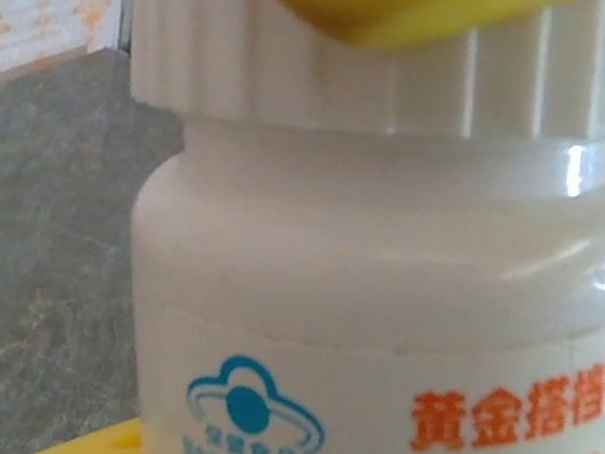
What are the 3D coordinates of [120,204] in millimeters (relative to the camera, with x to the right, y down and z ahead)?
(-130, -17, 513)

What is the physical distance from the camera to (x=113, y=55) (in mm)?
723

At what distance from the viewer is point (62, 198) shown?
503 mm

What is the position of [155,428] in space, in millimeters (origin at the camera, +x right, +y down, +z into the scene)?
(-13, 18, 64)

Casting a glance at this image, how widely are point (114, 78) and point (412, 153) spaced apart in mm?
673

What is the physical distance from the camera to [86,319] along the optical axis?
16.25 inches

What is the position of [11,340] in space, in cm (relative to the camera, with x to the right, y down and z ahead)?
(-15.4, 6.0, 38.9)

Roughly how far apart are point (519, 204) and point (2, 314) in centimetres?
39.8

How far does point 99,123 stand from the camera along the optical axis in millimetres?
602

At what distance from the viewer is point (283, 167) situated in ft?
0.18

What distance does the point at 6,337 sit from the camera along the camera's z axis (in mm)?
391

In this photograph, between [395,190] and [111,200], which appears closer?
[395,190]

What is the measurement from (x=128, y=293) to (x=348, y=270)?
15.94 inches

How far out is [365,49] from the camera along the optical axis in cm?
4.6

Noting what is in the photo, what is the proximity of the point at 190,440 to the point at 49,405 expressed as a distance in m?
0.33

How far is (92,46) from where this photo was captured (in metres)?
0.75

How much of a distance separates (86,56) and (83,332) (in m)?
0.39

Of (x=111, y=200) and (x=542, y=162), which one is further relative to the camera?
(x=111, y=200)

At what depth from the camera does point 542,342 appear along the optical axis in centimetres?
5.1

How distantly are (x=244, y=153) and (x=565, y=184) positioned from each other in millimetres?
26

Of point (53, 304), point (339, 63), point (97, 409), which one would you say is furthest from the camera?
point (53, 304)

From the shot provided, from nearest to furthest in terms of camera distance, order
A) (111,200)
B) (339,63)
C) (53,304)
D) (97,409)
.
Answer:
(339,63) → (97,409) → (53,304) → (111,200)

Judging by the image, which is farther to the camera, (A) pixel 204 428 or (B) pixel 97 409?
(B) pixel 97 409
